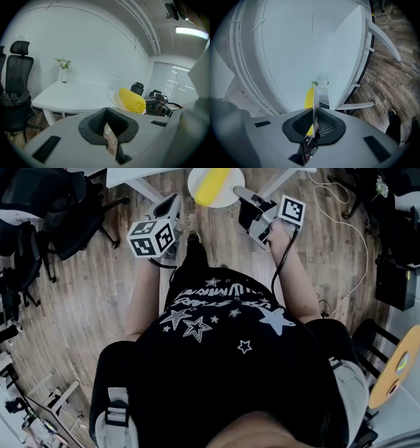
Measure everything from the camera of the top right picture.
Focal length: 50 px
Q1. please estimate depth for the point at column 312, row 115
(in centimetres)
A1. That's 9.8 centimetres.

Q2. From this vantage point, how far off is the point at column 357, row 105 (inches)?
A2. Roughly 20.0 inches from the viewpoint.

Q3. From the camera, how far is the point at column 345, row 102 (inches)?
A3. I'd estimate 55.8 inches.

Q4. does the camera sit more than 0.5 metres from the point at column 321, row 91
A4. yes

